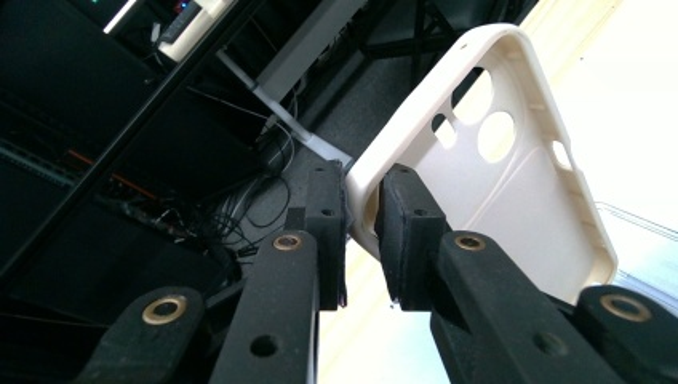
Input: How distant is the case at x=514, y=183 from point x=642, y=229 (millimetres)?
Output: 117 mm.
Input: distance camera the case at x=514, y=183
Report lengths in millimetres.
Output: 164 mm.
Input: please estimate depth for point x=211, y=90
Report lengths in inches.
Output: 60 in.
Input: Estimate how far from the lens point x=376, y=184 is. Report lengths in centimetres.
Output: 11 cm.
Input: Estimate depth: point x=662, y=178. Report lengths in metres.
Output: 0.22 m.
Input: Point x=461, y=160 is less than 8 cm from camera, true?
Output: No.
